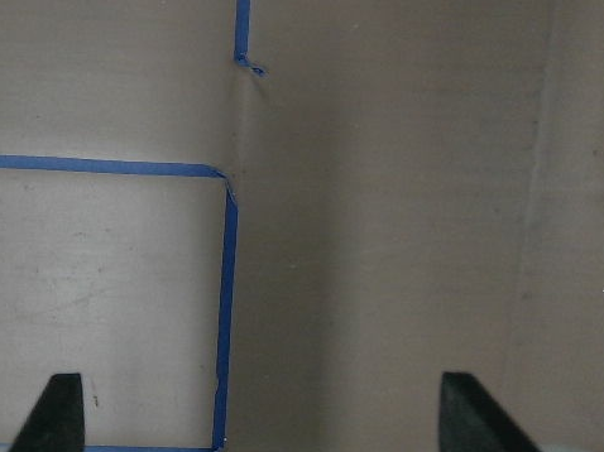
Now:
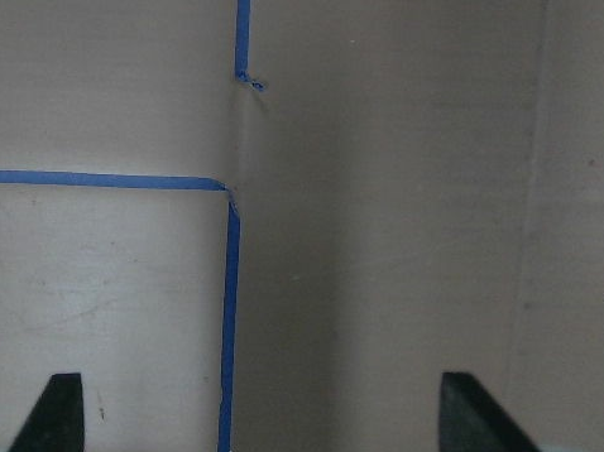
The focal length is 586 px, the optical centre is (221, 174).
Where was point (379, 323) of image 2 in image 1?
[377, 313]
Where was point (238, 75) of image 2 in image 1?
[237, 58]
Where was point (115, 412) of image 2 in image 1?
[109, 400]
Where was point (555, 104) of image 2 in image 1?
[560, 92]
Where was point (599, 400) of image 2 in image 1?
[595, 390]
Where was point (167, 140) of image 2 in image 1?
[163, 126]
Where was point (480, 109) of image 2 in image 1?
[485, 96]
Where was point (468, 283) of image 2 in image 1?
[467, 273]
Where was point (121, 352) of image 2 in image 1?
[116, 341]
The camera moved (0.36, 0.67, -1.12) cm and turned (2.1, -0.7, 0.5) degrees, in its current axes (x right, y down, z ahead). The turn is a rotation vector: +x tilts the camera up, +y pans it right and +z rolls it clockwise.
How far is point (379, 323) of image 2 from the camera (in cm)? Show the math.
Same point in image 1: (377, 313)
Lens distortion: small
With the camera's turn undone = (377, 313) rotated by (-2.1, 0.7, -0.5) degrees = (388, 335)
Shift in y = 335 − 323 = 12 px
Pixels from centre = 335 − 174 = 161 px
Depth = (focal length × move down − pixels from centre × move ahead) / shift = (586 × 0.67 − 161 × (-1.12)) / 12 = (392.62 − (-180.32)) / 12 = 572.94 / 12 = 47.7 cm
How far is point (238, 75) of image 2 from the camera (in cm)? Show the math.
Same point in image 1: (237, 58)
Lens distortion: small
With the camera's turn undone = (237, 58) rotated by (-2.1, 0.7, -0.5) degrees = (243, 80)
Shift in x = 243 − 238 = 5 px, too small to triangulate
Estimated depth ≈ 46.0 cm
